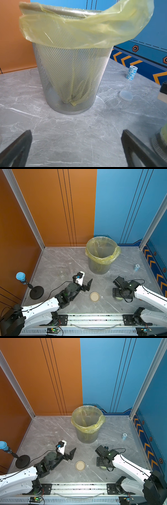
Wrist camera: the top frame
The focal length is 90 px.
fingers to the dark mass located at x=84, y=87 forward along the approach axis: 17.0 centimetres
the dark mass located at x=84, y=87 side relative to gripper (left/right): right
